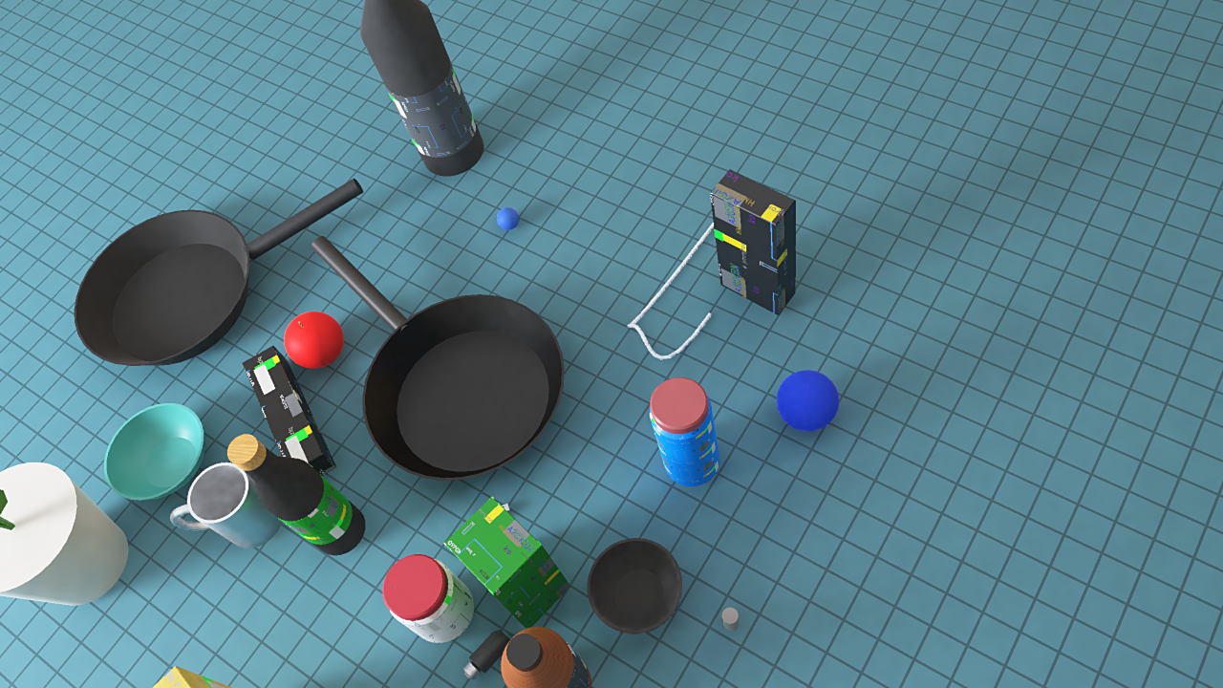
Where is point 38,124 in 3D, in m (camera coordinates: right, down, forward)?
(-0.896, -0.343, 1.543)

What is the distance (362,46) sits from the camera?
59.52 inches

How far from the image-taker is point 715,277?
3.950ft

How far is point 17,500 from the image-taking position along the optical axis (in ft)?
3.46

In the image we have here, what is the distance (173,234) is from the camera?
1.35 m

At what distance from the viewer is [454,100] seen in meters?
1.26

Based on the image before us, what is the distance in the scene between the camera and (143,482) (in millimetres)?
1182

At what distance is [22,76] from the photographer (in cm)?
160.7

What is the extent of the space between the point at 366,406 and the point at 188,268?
1.296 ft

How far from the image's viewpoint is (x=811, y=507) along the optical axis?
3.423ft

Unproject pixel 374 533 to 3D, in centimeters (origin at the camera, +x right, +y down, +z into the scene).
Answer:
(-26.7, 21.3, 110.9)

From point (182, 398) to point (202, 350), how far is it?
66mm

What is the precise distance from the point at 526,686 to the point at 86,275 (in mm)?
855

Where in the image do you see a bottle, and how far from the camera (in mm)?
(543, 661), 871 mm

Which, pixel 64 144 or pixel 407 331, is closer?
pixel 407 331

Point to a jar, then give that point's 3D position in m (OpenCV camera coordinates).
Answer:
(428, 598), at (-0.177, 0.247, 0.956)

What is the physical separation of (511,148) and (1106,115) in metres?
0.77

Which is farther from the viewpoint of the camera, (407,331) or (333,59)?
(333,59)

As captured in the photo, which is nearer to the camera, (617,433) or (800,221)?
(617,433)
